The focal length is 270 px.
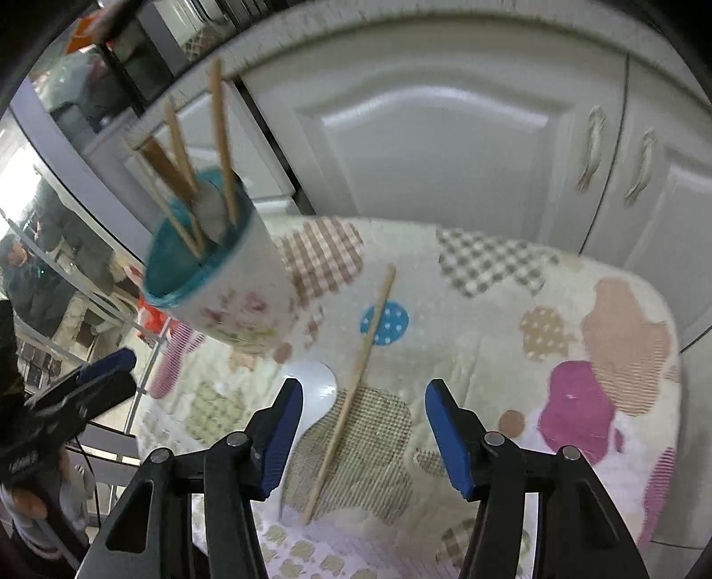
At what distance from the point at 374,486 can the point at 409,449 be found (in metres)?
0.038

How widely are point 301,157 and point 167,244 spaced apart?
23.3 cm

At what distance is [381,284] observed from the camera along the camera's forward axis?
253mm

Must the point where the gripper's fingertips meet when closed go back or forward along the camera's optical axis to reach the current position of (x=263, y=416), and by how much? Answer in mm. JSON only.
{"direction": "back", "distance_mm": 38}

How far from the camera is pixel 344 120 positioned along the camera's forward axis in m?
0.268

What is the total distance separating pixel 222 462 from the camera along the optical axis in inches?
2.53

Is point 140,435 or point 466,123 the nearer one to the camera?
point 466,123

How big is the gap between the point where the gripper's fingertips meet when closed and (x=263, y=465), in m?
0.068

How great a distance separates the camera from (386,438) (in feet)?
0.615

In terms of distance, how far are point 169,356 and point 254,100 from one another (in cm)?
35.7

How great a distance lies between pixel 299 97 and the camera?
0.248 m

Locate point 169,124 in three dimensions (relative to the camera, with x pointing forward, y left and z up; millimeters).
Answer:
(153, 168, 170)

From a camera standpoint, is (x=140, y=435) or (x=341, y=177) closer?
(x=140, y=435)

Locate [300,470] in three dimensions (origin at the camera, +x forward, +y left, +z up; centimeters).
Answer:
(19.0, 4.7, -12.2)

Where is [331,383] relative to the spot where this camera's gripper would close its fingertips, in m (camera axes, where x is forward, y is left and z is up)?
(0.088, 0.023, -0.018)

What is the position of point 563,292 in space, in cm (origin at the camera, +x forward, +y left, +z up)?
(19.5, -18.2, 2.1)

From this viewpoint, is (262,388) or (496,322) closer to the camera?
(496,322)

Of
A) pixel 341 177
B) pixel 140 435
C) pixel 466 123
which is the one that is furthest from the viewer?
pixel 341 177

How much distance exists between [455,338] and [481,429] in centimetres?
13.5

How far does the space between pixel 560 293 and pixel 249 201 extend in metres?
0.268

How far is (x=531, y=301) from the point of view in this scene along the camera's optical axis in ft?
0.664

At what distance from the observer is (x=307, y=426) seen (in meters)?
0.203

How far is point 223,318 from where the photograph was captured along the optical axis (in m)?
0.187

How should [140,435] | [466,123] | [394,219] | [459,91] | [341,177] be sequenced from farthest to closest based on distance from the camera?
[394,219], [341,177], [140,435], [466,123], [459,91]

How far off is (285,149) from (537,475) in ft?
1.416

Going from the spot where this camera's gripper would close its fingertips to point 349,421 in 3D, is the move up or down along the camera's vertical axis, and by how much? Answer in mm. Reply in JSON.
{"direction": "down", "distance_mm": 44}

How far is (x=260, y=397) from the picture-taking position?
232mm
